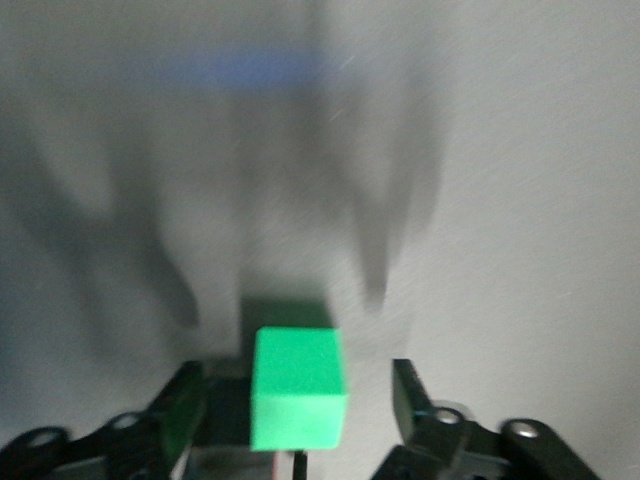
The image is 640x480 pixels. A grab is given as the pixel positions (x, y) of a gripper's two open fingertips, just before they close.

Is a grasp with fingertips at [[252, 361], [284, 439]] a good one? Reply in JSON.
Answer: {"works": false, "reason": "finger_hits_object"}

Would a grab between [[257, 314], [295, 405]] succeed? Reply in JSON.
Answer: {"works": true}

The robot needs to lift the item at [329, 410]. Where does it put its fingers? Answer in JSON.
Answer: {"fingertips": [[232, 363], [364, 363]]}

